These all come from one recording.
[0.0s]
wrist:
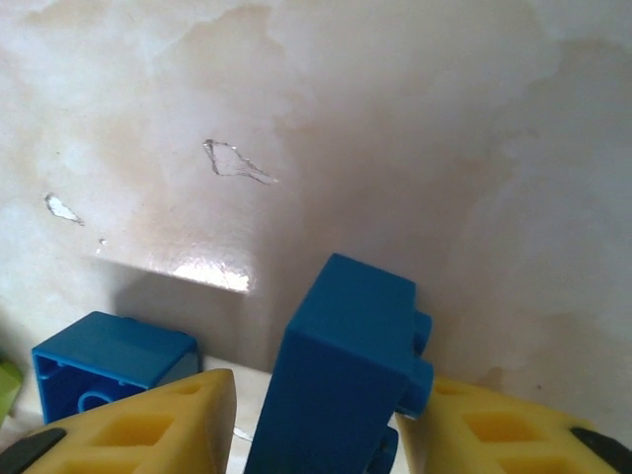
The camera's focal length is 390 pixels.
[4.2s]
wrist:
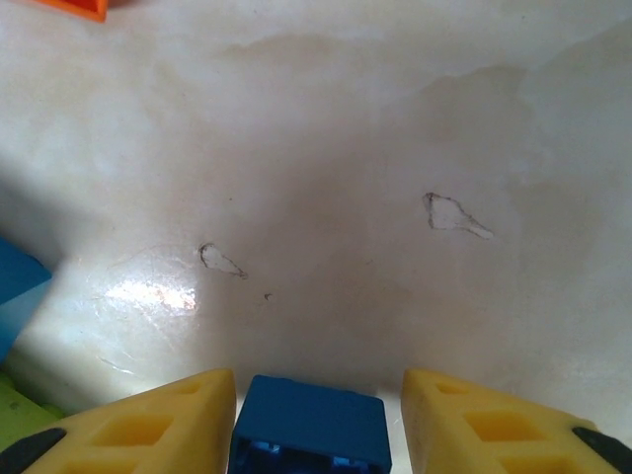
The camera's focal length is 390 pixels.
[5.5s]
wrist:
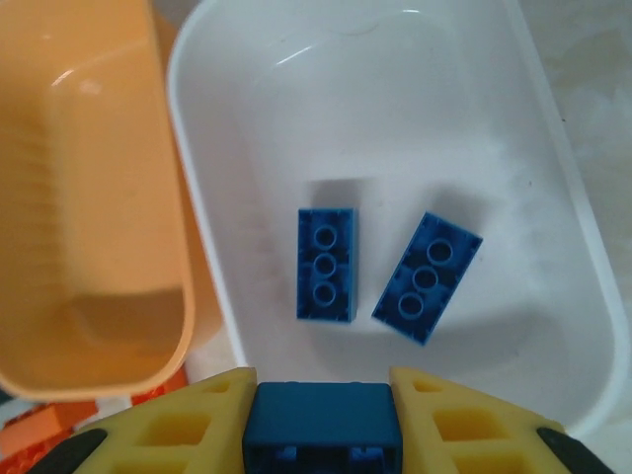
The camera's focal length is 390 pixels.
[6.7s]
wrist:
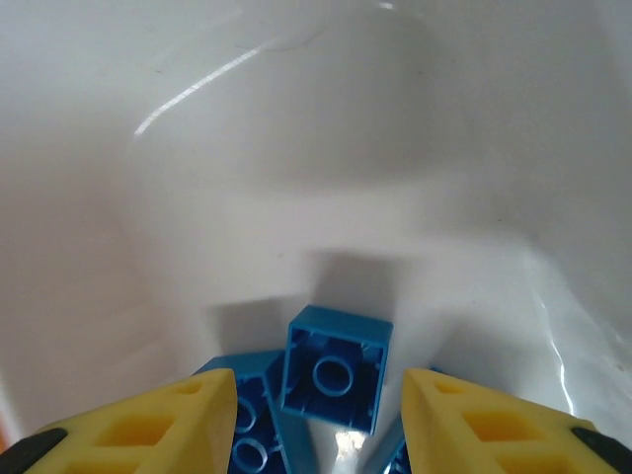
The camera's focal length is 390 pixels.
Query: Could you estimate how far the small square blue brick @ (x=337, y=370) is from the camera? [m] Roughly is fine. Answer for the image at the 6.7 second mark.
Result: ~0.13 metres.
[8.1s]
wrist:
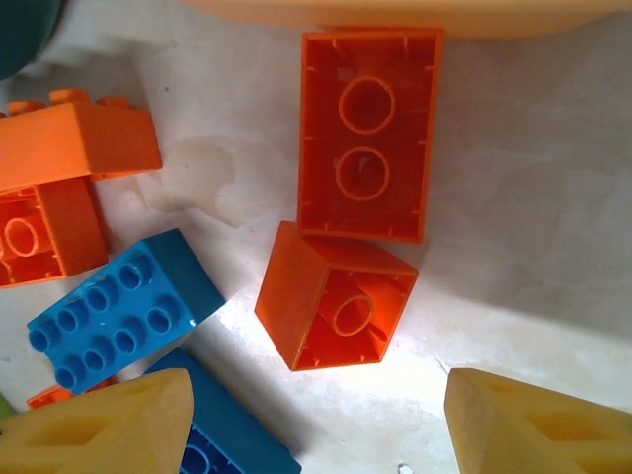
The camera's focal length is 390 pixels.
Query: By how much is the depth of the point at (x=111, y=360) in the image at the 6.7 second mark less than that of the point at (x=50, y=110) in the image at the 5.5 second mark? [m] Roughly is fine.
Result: 0.16 metres.
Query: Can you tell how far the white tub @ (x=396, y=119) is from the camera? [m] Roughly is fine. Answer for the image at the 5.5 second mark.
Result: ~0.23 metres.
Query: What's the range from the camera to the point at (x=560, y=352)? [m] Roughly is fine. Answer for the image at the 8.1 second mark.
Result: ~0.11 metres.
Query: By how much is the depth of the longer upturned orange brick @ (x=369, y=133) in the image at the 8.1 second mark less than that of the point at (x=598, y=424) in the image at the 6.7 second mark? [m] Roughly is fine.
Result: 0.03 metres.
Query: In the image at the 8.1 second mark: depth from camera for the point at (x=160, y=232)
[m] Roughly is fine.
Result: ~0.14 metres.
